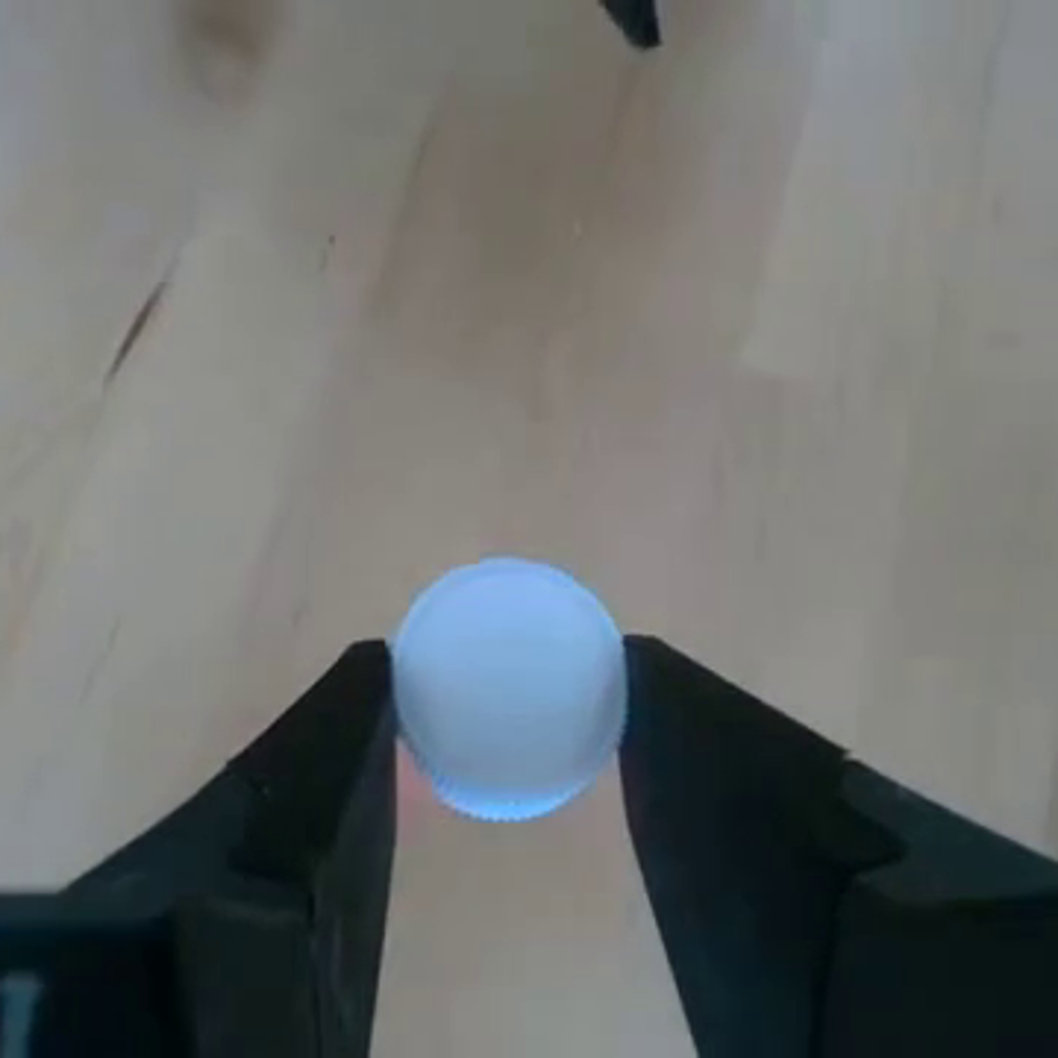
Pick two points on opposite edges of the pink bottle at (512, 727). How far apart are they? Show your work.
Real span ≈ 2.7 cm
Edges: (500, 558), (520, 822)
Span in pixels = √((520 − 500)² + (822 − 558)²) = 265 px
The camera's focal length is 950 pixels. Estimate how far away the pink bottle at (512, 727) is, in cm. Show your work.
Distance from the camera = focal length × real span / span in pixels = 950 × 2.7 / 265 = 9.7 cm
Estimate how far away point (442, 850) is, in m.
0.20
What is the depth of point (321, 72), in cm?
25.2
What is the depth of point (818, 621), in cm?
21.9
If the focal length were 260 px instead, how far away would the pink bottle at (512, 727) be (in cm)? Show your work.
Distance from the camera = focal length × real span / span in pixels = 260 × 2.7 / 265 = 2.6 cm
